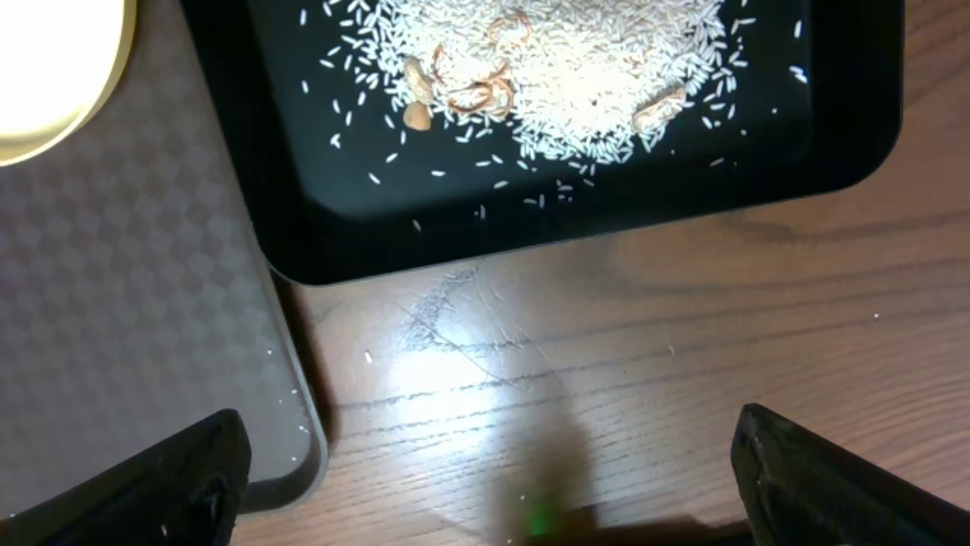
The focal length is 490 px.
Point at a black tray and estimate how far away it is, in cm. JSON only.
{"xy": [303, 228], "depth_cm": 25.1}
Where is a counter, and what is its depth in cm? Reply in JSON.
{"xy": [608, 378], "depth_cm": 27.5}
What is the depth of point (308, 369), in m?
0.283
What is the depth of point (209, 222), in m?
0.258
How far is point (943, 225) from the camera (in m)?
0.244
